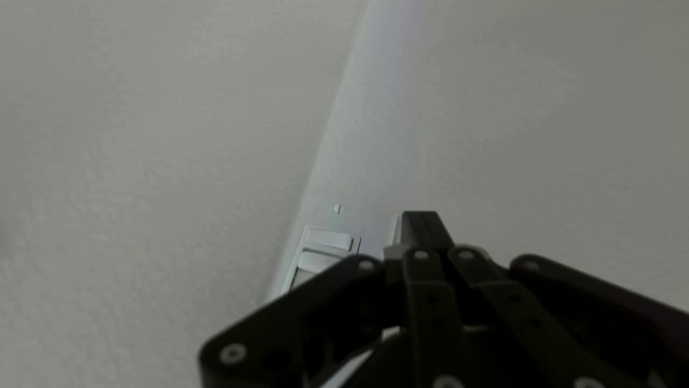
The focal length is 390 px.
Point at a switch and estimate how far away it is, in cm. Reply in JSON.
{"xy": [326, 237], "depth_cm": 22.3}
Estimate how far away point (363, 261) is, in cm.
12.0
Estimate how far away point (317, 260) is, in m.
0.219
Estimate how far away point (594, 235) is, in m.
0.235
